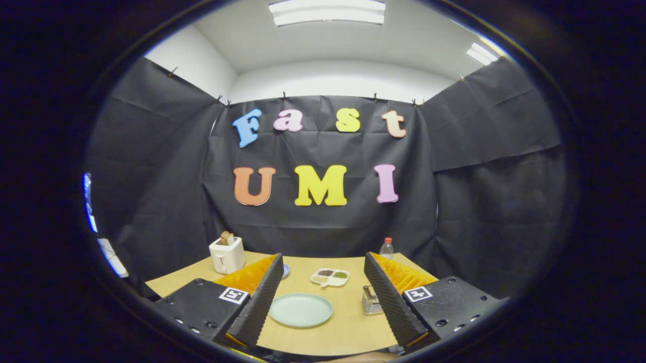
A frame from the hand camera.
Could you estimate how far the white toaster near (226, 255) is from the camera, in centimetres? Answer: About 51.2 centimetres.
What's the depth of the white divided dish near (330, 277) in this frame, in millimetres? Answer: About 617 millimetres.
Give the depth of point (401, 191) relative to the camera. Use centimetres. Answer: About 110.9 centimetres.
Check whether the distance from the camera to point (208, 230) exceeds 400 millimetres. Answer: Yes.
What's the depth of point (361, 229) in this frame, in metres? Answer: About 1.070 metres.
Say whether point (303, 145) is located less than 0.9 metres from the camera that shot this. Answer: No.
